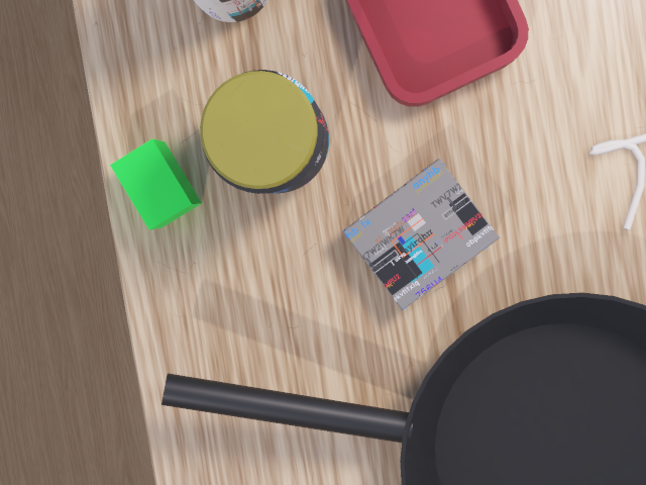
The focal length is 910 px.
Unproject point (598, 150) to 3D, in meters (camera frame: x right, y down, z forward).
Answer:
(0.196, -0.066, 0.650)

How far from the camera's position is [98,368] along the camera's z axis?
162.2 centimetres

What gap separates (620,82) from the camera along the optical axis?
65.2 centimetres

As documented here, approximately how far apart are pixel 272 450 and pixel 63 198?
104.6 centimetres

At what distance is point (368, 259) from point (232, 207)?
0.11 m

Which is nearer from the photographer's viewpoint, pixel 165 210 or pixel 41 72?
pixel 165 210

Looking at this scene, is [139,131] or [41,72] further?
[41,72]

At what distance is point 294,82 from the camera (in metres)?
0.56

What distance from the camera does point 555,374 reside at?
2.172 feet

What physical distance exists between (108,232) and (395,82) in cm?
106.9

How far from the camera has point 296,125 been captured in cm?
54.9

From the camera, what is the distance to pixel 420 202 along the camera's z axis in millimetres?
636

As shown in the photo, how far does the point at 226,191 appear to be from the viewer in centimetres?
67.1

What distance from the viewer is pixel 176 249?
0.68 metres

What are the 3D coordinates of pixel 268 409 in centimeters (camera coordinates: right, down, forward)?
(-3.7, 11.3, 61.5)

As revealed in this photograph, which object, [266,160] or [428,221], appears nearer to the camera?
[266,160]

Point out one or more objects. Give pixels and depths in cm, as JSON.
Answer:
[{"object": "box", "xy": [421, 233], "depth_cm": 63.7}, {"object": "jar", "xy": [263, 132], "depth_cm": 55.0}, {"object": "block", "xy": [155, 184], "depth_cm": 63.3}]

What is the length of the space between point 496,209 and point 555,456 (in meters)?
0.18
